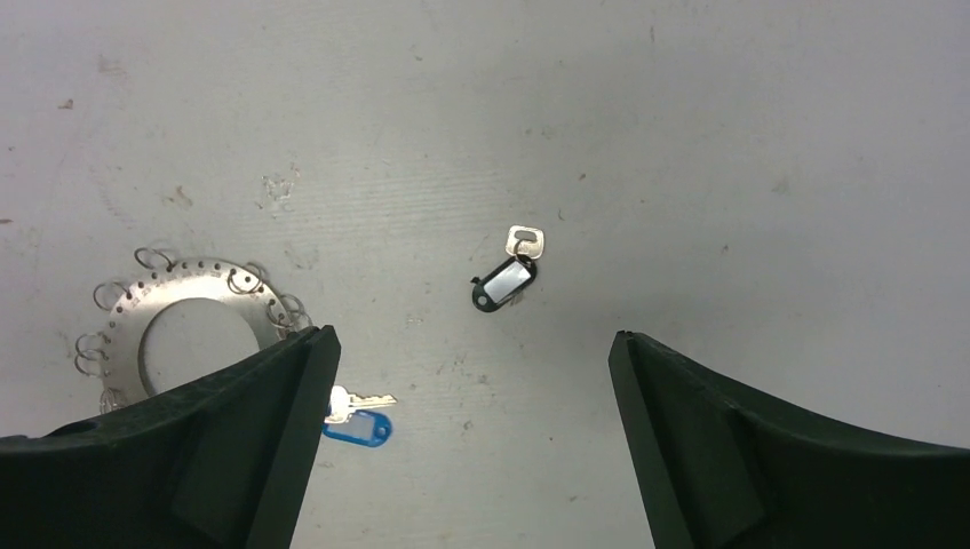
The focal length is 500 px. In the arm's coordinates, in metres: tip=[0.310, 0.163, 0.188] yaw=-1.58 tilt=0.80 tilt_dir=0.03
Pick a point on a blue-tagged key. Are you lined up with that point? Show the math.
Blue-tagged key: pixel (368, 429)
Spot straight below the gripper: (485, 281)
Error right in the picture: about -0.080 m
Error up in the picture: about -0.103 m
Picture right, in the arm's axes = (cos(yaw), sin(yaw)) = (cos(-1.58), sin(-1.58)) = (-0.009, -1.000)
Picture up, in the arm's axes = (-sin(yaw), cos(yaw)) = (1.000, -0.009)
Move = error right * picture right + error up * picture up = -0.080 * (-0.009, -1.000) + (-0.103) * (1.000, -0.009) = (-0.102, 0.081) m
Goal = tip + move = (0.310, 0.163) + (-0.102, 0.081) = (0.208, 0.244) m
Distance to move = sqrt((-0.102)^2 + 0.081^2) = 0.130 m
Lined up (within 0.02 m)? 0.130 >= 0.02, so no
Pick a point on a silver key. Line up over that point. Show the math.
Silver key: pixel (348, 403)
Spot straight below the gripper: (485, 281)
Error right in the picture: about -0.094 m
Error up in the picture: about -0.085 m
Picture right, in the arm's axes = (cos(yaw), sin(yaw)) = (cos(-1.58), sin(-1.58)) = (-0.009, -1.000)
Picture up, in the arm's axes = (-sin(yaw), cos(yaw)) = (1.000, -0.009)
Move = error right * picture right + error up * picture up = -0.094 * (-0.009, -1.000) + (-0.085) * (1.000, -0.009) = (-0.084, 0.095) m
Goal = tip + move = (0.310, 0.163) + (-0.084, 0.095) = (0.226, 0.258) m
Distance to move = sqrt((-0.084)^2 + 0.095^2) = 0.127 m
Lined up already (within 0.02 m)? 0.127 >= 0.02, so no
